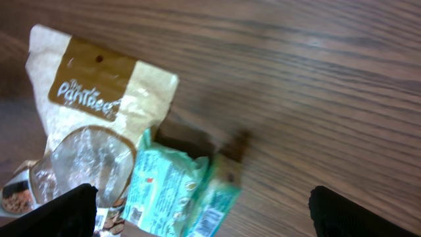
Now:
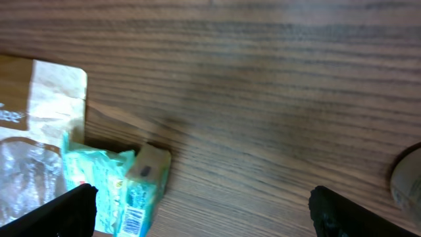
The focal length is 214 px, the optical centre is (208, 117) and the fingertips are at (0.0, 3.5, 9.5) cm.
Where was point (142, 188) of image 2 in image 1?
[230, 192]
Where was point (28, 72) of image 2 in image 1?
[130, 69]
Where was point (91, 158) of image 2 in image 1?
[170, 157]
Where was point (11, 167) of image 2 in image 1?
[85, 154]
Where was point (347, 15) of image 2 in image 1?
out of view
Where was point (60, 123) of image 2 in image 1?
[143, 120]
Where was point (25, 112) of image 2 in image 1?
[117, 105]
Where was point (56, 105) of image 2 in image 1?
[145, 104]
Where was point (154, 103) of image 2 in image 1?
[236, 117]
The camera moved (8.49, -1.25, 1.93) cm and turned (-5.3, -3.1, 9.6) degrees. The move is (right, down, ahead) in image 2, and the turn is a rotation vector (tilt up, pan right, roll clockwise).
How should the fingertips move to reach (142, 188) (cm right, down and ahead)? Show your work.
Match in image 1: (230, 192)
Lens distortion: small
With the camera's turn undone = (230, 192) rotated by (5.3, 3.1, -9.6) degrees = (251, 165)
Parallax in x = 251 - 142 = 109 px
Pixels from centre = 251 - 208 = 43 px
Depth = (focal length * move right - pixels from centre * move ahead) / parallax = (214 * 8.49 - 43 * 1.93) / 109 = (1816.86 - 82.99) / 109 = 1733.87 / 109 = 15.9 cm
Right of the camera = (x - centre x) * depth / focal length = (142 - 208) * 15.9 / 214 = -4.9 cm
Down from the camera = (y - centre y) * depth / focal length = (188 - 117) * 15.9 / 214 = 5.3 cm
Offset = (right, down, depth) - fingertips = (-4.9, 5.3, 15.9) - (0.0, 3.5, 9.5) = (-4.9, 1.8, 6.4) cm
Would closing now pinch that exact spot? no
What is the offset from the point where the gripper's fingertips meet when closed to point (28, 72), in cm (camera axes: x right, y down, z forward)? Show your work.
Match in image 1: (130, 69)
Lens distortion: small
With the camera's turn undone = (130, 69) rotated by (5.3, 3.1, -9.6) degrees = (133, 62)
Parallax in x = 133 - 28 = 105 px
Pixels from centre = 133 - 208 = -75 px
Depth = (focal length * move right - pixels from centre * move ahead) / parallax = (214 * 8.49 - (-75) * 1.93) / 105 = (1816.86 - (-144.75)) / 105 = 1961.61 / 105 = 18.7 cm
Right of the camera: about -15.9 cm
Down from the camera: about -4.0 cm
Offset = (right, down, depth) - fingertips = (-15.9, -4.0, 18.7) - (0.0, 3.5, 9.5) = (-15.9, -7.5, 9.2) cm
Would closing now pinch that exact spot? no
